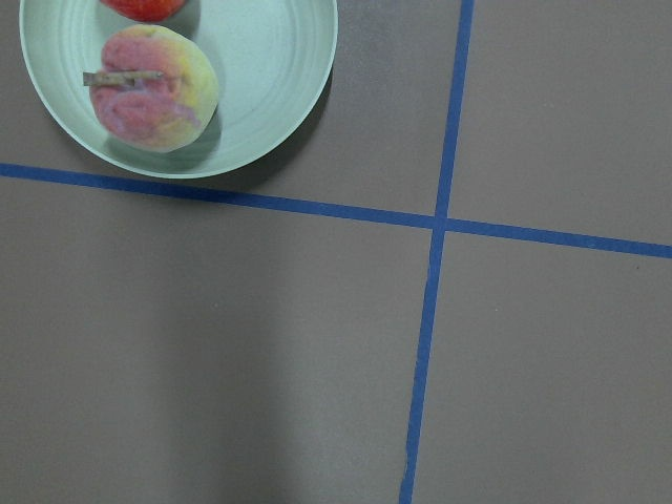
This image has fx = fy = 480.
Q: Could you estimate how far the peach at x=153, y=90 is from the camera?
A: The peach at x=153, y=90 sits about 0.300 meters away.
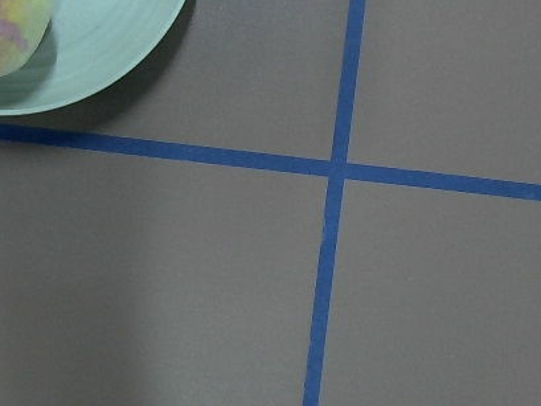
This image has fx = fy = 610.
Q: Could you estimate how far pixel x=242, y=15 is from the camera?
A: Pixel x=242, y=15 sits about 0.382 meters away.
